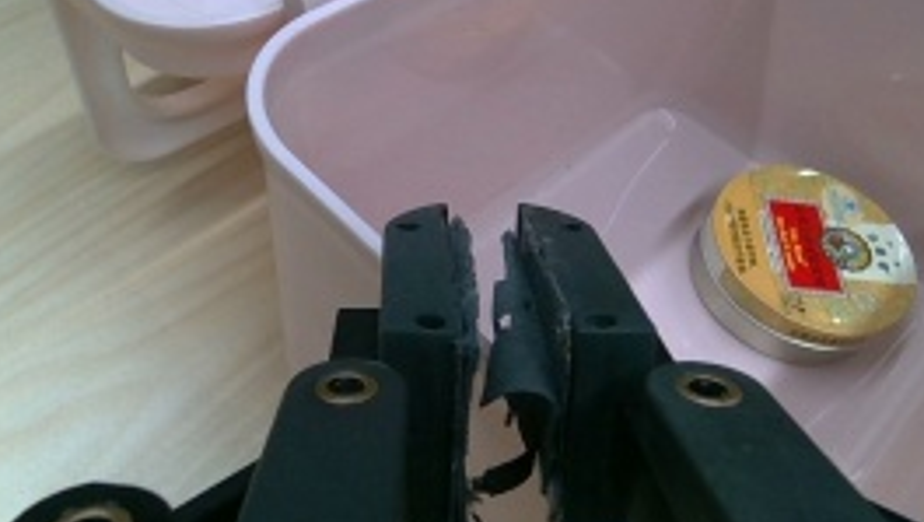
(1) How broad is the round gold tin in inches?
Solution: 2.7in
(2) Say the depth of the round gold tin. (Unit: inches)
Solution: 9.8in
